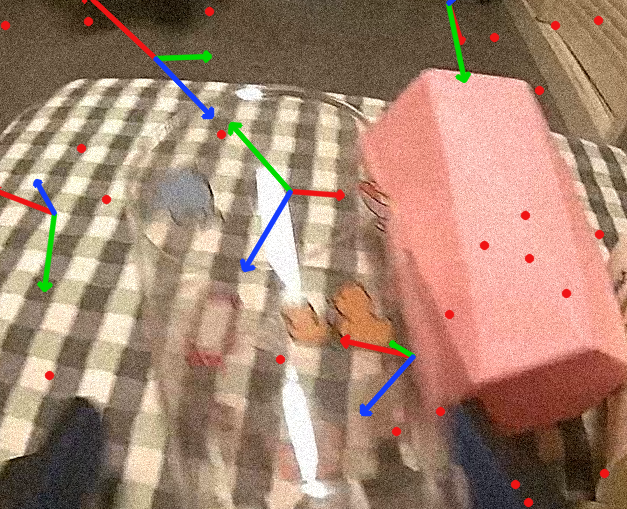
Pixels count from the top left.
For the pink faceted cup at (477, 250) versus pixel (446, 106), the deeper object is pixel (446, 106).
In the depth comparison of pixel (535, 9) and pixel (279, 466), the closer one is pixel (279, 466).
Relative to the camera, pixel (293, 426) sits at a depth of 12.7 cm.
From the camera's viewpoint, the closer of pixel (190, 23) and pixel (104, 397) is pixel (104, 397).
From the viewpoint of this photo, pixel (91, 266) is 16.8 cm away.
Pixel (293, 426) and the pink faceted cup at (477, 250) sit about 6.1 cm from each other.
